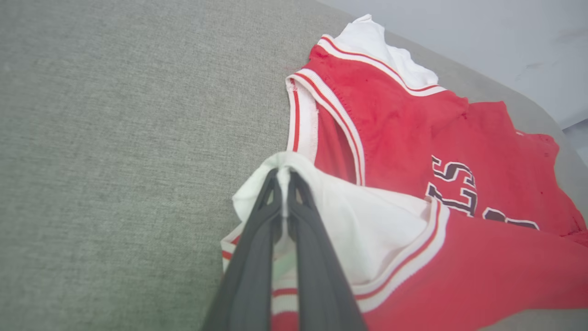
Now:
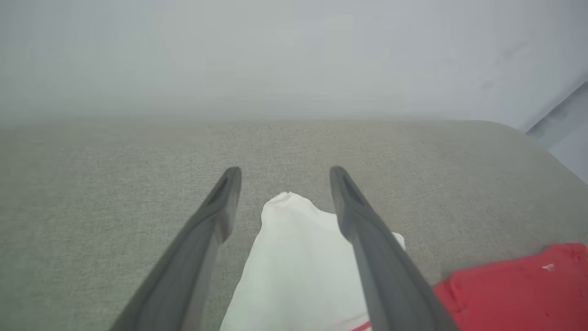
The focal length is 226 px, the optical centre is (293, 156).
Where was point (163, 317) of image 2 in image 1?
on the gripper
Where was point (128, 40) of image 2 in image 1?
out of view
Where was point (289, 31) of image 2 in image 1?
out of view
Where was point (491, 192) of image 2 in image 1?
[515, 117]
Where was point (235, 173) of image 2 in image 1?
moved
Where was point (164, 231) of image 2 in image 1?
[252, 26]
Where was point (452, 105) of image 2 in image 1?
[497, 63]
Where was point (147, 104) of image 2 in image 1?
out of view
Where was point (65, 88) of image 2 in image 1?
out of view
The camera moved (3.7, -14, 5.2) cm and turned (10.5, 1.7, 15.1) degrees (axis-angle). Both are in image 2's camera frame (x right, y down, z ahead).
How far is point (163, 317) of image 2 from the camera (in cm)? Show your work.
Match in image 1: it moves with the camera, so can't triangulate
Depth ≈ 4.9 cm
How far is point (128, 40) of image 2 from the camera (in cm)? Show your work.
Match in image 1: out of view, so can't triangulate
Depth ≈ 34.2 cm
